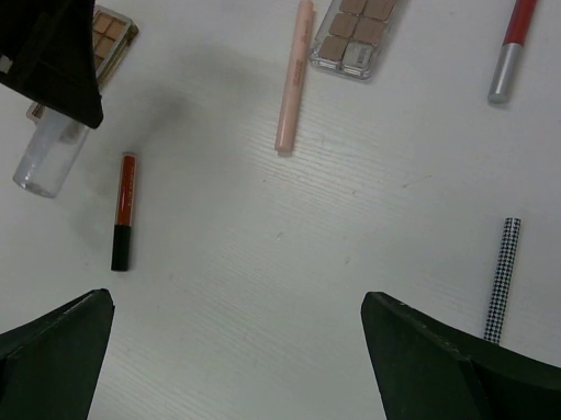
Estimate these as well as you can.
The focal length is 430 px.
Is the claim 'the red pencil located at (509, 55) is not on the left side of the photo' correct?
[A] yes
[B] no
A
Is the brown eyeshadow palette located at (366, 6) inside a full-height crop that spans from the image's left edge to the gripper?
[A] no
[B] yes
A
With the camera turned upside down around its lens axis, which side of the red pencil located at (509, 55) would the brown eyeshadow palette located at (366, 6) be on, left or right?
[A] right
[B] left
A
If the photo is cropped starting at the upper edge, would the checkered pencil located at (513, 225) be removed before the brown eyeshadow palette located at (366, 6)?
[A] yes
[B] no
B
